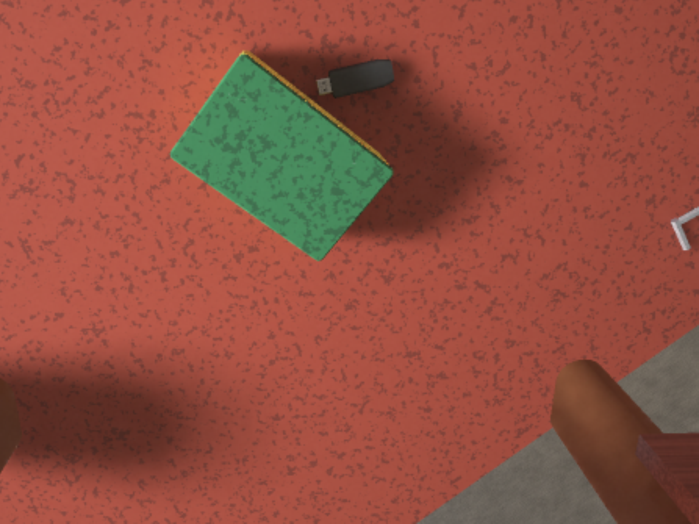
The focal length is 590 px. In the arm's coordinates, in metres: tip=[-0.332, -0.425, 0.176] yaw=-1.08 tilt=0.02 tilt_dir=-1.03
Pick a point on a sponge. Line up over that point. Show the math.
Sponge: pixel (282, 157)
Where the gripper would land: (277, 152)
Offset right in the image ≈ 0.003 m
Offset up in the image ≈ -0.001 m
Image right, in the arm's axes = (cos(yaw), sin(yaw)) = (cos(-1.08), sin(-1.08)) = (0.471, -0.882)
Image up, in the arm's axes = (-sin(yaw), cos(yaw)) = (0.882, 0.471)
Move = offset right × image right + offset up × image up = 0.003 × (0.471, -0.882) + (-0.001) × (0.882, 0.471) = (0.001, -0.003) m
New position = tip + move = (-0.332, -0.425) + (0.001, -0.003) = (-0.331, -0.428) m
Distance to move = √(0.001² + (-0.003)²) = 0.003 m
Lined up already (within 0.02 m)? 0.003 < 0.02, so yes
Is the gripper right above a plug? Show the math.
Plug: pixel (357, 78)
Where the gripper would land: (277, 152)
Offset right in the image ≈ 0.042 m
Offset up in the image ≈ 0.032 m
Image right, in the arm's axes = (cos(yaw), sin(yaw)) = (cos(-1.08), sin(-1.08)) = (0.471, -0.882)
Image up, in the arm's axes = (-sin(yaw), cos(yaw)) = (0.882, 0.471)
Move = offset right × image right + offset up × image up = 0.042 × (0.471, -0.882) + 0.032 × (0.882, 0.471) = (0.048, -0.022) m
New position = tip + move = (-0.332, -0.425) + (0.048, -0.022) = (-0.284, -0.447) m
Distance to move = √(0.048² + (-0.022)²) = 0.053 m
Lined up (within 0.02 m)? 0.053 ≥ 0.02, so no
